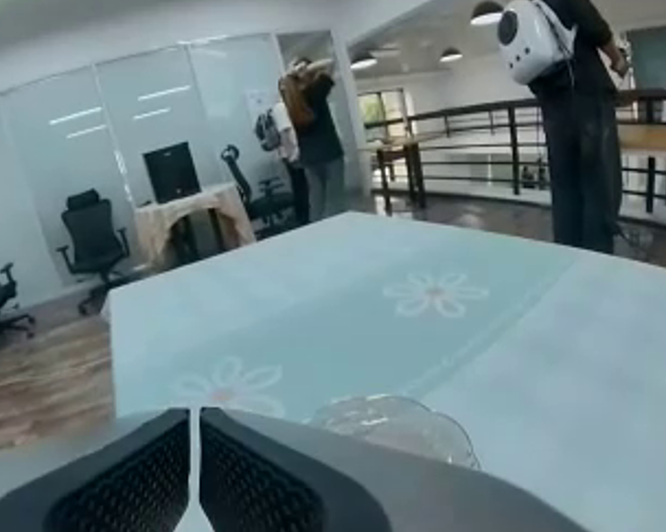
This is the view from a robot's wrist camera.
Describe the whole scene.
A dark gripper is at the bottom of the view, next to a clear dish on a table with a light blue floral cover. Behind the table are office chairs, a monitor on a cloth-covered table and frosted glass panels. People wearing backpacks stand further back, near a dark railing.
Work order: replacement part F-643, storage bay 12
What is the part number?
The part number is F-643.
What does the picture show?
A gripper faces a table with a pale blue, flower-patterned cover and a clear glass dish, in a room where people are standing.
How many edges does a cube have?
Twelve edges
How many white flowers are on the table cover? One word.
Two
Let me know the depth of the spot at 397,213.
3.63 metres
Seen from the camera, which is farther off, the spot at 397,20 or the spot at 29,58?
the spot at 397,20
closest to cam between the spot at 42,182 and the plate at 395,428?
the plate at 395,428
